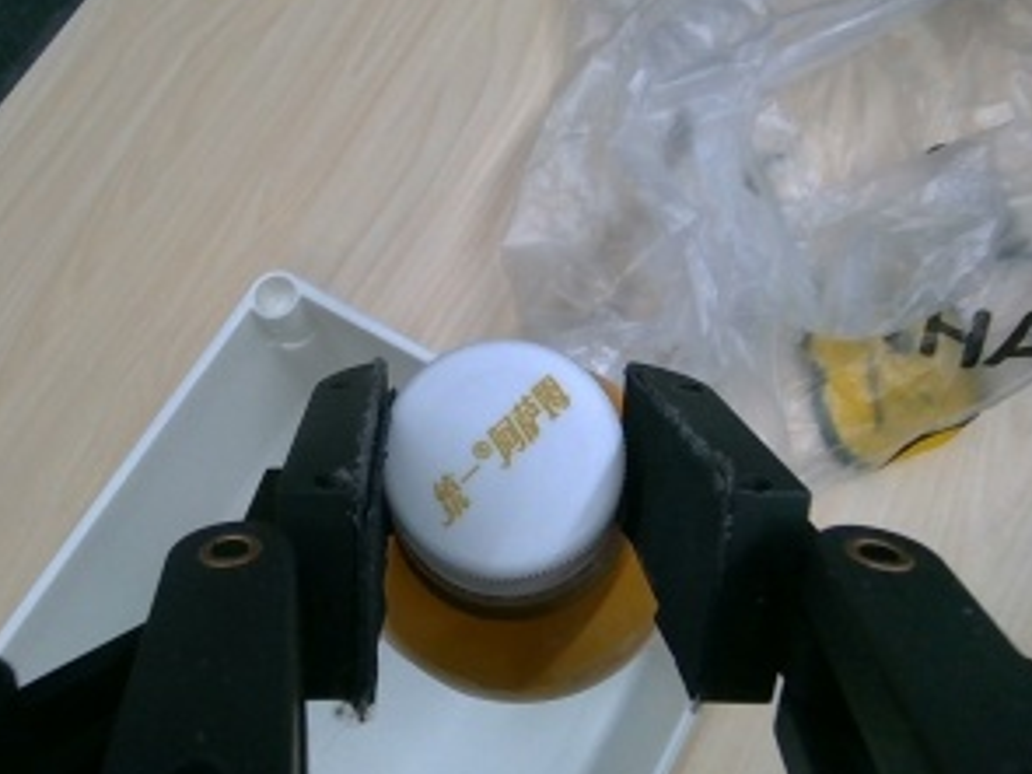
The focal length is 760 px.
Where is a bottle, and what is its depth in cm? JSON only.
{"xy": [516, 579], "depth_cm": 9.0}
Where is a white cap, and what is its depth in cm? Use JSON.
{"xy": [505, 467], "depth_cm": 9.2}
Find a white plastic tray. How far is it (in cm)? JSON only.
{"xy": [449, 744], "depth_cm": 29.7}
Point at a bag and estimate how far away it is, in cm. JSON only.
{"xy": [851, 211], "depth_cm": 30.9}
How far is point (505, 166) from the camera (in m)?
0.380
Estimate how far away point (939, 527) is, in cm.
30.3
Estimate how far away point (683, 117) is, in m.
0.298
